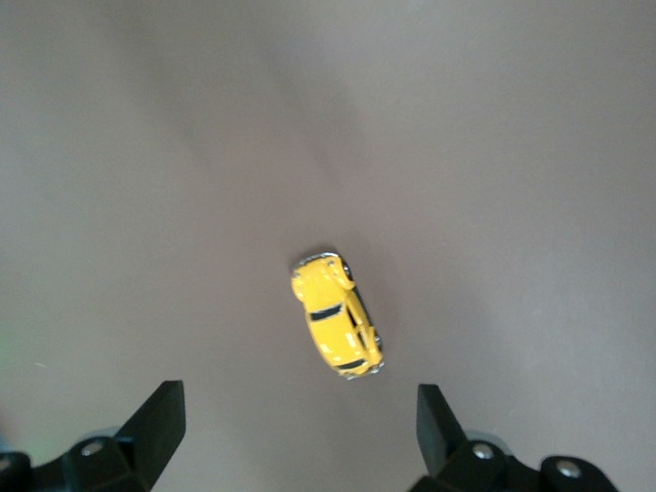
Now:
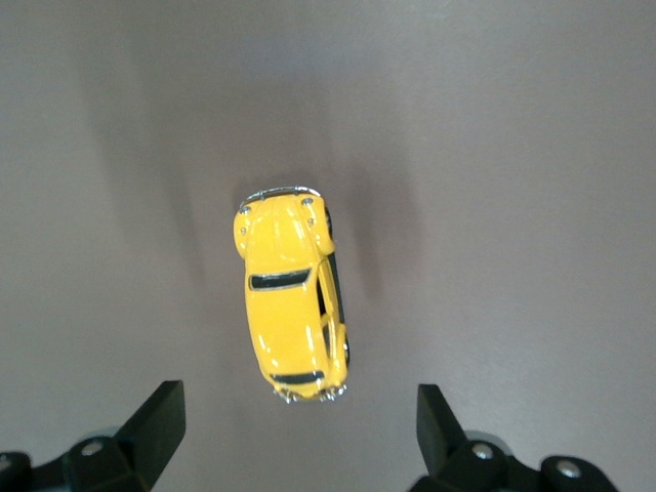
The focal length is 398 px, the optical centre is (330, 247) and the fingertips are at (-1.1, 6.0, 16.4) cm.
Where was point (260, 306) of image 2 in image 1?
[318, 329]
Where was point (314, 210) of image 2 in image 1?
[335, 267]
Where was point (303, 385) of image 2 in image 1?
[356, 368]
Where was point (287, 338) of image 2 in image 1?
[337, 344]
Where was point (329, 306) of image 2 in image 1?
[358, 320]
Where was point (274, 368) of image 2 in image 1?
[335, 362]
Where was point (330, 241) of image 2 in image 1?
[350, 281]
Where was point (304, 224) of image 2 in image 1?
[332, 277]
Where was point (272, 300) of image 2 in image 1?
[324, 325]
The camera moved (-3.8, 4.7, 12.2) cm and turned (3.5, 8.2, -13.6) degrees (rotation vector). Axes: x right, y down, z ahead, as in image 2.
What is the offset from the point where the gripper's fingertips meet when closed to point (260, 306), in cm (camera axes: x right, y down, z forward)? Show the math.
Same point in image 1: (318, 329)
Lens distortion: small
With the camera's turn undone = (318, 329) rotated by (-3.5, -8.2, 13.6) degrees = (238, 344)
Shift in y = 344 − 306 = 38 px
Pixels from centre = 344 − 247 = 97 px
Depth = (focal length × move down − pixels from centre × move ahead) / shift = (398 × 4.7 − 97 × 12.2) / 38 = (1870.6 − 1183.4) / 38 = 687.2 / 38 = 18.1 cm
Right of the camera = (x − centre x) × depth / focal length = (260 − 330) × 18.1 / 398 = -3.2 cm
Down from the camera = (y − centre y) × depth / focal length = (306 − 247) × 18.1 / 398 = 2.7 cm
Offset = (right, down, depth) − fingertips = (-3.2, 2.7, 18.1) − (-1.1, 6.0, 16.4) = (-2.1, -3.3, 1.7) cm
Would the fingertips close on that exact spot? no
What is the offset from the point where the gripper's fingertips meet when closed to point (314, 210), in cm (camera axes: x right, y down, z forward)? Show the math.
Same point in image 1: (335, 267)
Lens distortion: small
With the camera's turn undone = (335, 267) rotated by (-3.5, -8.2, 13.6) degrees = (270, 285)
Shift in y = 285 − 210 = 75 px
Pixels from centre = 285 − 247 = 38 px
Depth = (focal length × move down − pixels from centre × move ahead) / shift = (398 × 4.7 − 38 × 12.2) / 75 = (1870.6 − 463.6) / 75 = 1407 / 75 = 18.8 cm
Right of the camera = (x − centre x) × depth / focal length = (314 − 330) × 18.8 / 398 = -0.8 cm
Down from the camera = (y − centre y) × depth / focal length = (210 − 247) × 18.8 / 398 = -1.7 cm
Offset = (right, down, depth) − fingertips = (-0.8, -1.7, 18.8) − (-1.1, 6.0, 16.4) = (0.3, -7.7, 2.4) cm
Would the fingertips close on that exact spot? no
